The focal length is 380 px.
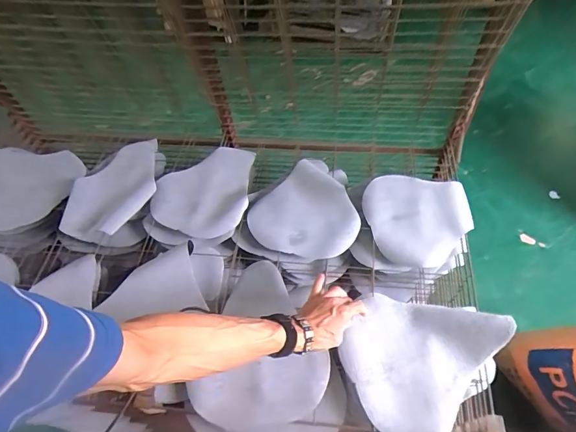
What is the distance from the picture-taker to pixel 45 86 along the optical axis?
1013mm

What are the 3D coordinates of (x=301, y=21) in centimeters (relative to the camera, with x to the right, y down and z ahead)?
(2.5, -35.8, 70.6)

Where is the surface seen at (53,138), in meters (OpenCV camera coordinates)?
(-0.730, -0.243, 1.231)

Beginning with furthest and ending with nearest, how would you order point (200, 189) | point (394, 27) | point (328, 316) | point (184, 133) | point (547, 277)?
1. point (547, 277)
2. point (184, 133)
3. point (200, 189)
4. point (394, 27)
5. point (328, 316)

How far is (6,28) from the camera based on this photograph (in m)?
0.825

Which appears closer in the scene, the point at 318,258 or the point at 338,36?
the point at 338,36

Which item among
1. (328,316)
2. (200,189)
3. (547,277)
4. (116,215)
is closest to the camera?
(328,316)

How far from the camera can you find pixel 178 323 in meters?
0.433

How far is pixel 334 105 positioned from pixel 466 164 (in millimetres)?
1308

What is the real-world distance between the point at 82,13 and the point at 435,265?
864 mm

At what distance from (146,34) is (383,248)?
668 mm

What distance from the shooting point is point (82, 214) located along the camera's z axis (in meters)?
0.950

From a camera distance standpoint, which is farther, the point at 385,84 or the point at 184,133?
the point at 184,133

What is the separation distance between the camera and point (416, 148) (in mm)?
1049

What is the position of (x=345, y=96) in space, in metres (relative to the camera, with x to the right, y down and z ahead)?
(0.138, -0.285, 0.910)

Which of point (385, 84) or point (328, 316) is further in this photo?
point (385, 84)

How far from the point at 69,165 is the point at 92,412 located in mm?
614

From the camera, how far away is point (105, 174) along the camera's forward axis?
0.999m

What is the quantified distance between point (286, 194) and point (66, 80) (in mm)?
607

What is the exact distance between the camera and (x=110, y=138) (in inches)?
47.01

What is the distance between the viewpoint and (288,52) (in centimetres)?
79.4

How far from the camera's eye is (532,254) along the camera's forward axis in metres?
1.644

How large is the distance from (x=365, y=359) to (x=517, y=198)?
1617 mm
